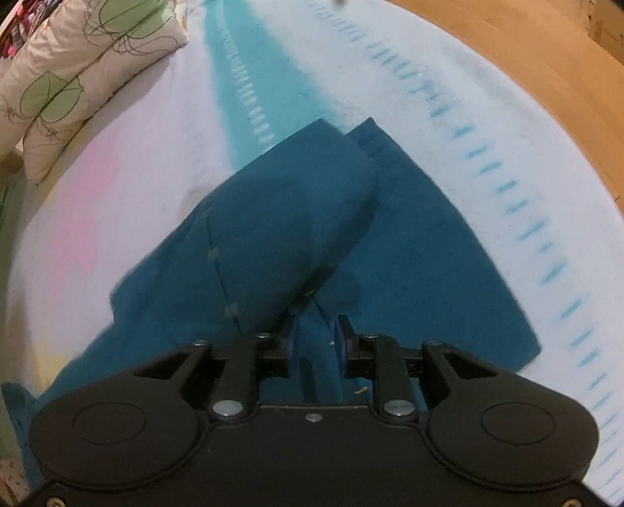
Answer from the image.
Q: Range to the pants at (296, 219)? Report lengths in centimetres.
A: About 17.5 cm
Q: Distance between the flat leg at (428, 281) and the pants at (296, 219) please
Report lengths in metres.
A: About 0.087 m
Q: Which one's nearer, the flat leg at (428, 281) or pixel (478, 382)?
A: Pixel (478, 382)
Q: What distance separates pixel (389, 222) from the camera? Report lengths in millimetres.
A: About 174 mm
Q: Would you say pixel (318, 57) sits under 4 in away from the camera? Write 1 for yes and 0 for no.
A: 0
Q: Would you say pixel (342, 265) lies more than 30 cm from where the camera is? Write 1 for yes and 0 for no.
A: 0
